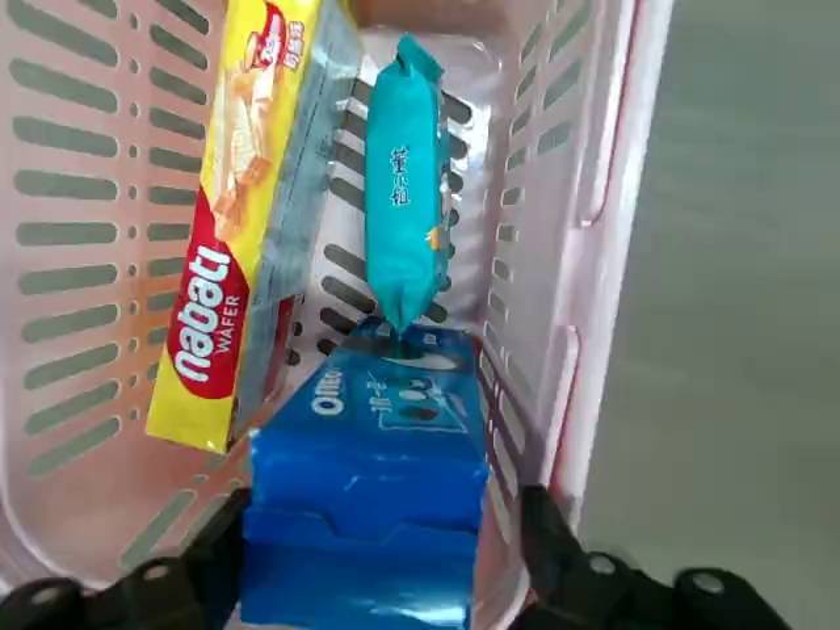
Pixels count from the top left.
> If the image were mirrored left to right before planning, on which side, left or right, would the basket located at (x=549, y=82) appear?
left
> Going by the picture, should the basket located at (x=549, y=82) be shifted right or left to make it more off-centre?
right
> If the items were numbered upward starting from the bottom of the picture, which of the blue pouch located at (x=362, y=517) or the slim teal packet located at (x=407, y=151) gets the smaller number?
the blue pouch
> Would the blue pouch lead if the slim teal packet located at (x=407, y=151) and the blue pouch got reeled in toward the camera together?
yes
